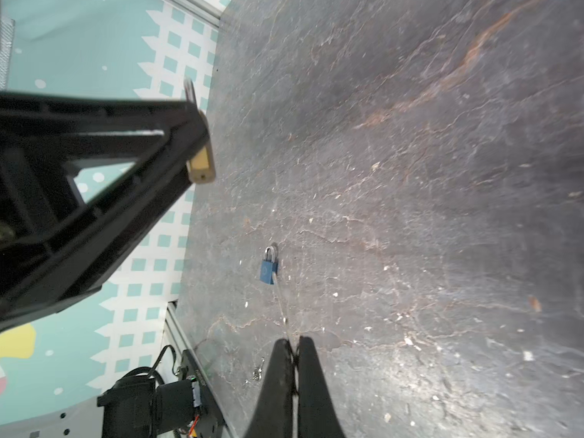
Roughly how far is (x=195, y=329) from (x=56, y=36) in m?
0.631

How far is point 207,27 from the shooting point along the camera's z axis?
692mm

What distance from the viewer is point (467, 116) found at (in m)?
0.164

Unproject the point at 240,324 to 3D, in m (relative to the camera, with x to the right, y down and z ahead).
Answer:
(-0.073, 0.140, 0.376)

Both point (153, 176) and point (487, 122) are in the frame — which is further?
point (487, 122)

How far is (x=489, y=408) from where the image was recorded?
0.467ft

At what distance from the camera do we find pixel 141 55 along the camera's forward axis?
2.019ft

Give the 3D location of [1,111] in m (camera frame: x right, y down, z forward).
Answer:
(-0.089, -0.031, 0.080)

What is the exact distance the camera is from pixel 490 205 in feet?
0.492

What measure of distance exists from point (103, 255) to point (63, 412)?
1.180ft

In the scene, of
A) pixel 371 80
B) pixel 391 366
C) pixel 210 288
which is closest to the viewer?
pixel 391 366

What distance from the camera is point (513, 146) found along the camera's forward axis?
5.64 inches

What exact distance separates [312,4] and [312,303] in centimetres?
33.3

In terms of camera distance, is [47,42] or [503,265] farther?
[47,42]

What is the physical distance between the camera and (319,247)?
0.263 m

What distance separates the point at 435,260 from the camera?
17.2cm

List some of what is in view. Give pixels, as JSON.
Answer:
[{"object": "key", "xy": [258, 372]}]
